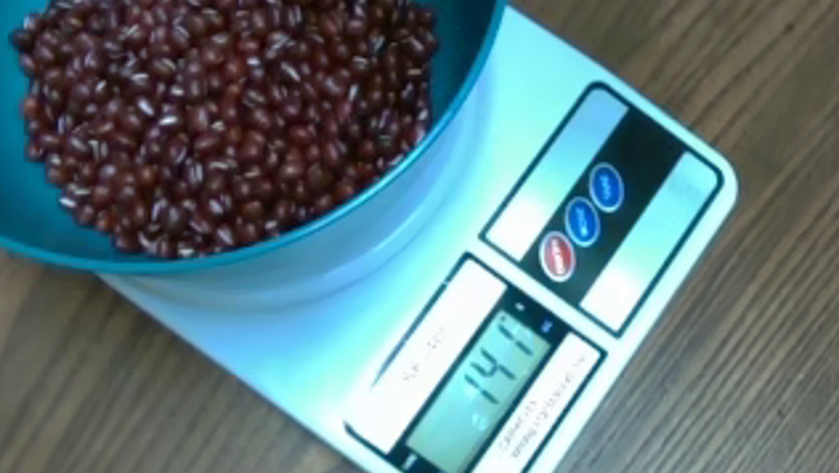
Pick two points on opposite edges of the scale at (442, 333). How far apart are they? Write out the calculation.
Real size: about 15.0 cm
Edges: (298, 418), (567, 46)
Apparent size = sqrt((567 - 298)^2 + (418 - 46)^2) = 459 px
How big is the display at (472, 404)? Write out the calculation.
Real size: about 5.0 cm
Edges: (433, 462), (524, 328)
Apparent size = sqrt((524 - 433)^2 + (462 - 328)^2) = 162 px
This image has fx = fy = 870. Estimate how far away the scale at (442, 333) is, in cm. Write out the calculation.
Depth = focal length * real size / apparent size = 870 * 15.0 / 459 = 28.4 cm
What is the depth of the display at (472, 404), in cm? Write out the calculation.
Depth = focal length * real size / apparent size = 870 * 5.0 / 162 = 26.9 cm
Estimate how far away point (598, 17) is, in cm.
31.4
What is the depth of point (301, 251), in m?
0.216
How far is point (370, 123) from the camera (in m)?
0.246
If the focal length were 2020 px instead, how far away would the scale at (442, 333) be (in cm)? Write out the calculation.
Depth = focal length * real size / apparent size = 2020 * 15.0 / 459 = 66.0 cm
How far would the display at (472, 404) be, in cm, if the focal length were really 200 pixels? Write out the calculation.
Depth = focal length * real size / apparent size = 200 * 5.0 / 162 = 6.2 cm
